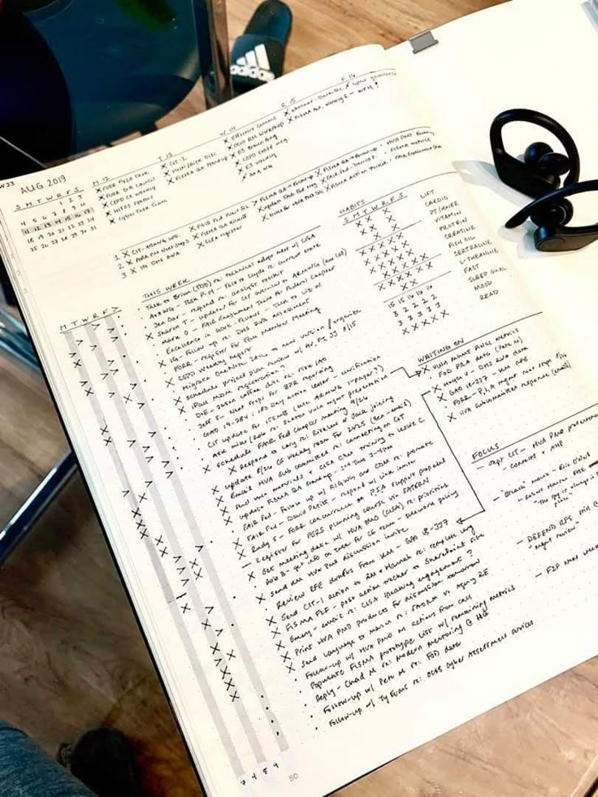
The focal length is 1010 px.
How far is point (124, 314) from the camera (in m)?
0.499
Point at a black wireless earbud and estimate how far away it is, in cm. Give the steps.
Pixel: (535, 156)
Edge pixels: (492, 123), (572, 183)
Size in pixels = √((572 − 492)² + (183 − 123)²) = 100 px
True size ≈ 5.0 cm
Distance from the camera = focal length × true size / size in pixels = 1010 × 5.0 / 100 = 50.5 cm
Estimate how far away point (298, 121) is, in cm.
52.6
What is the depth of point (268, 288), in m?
0.500
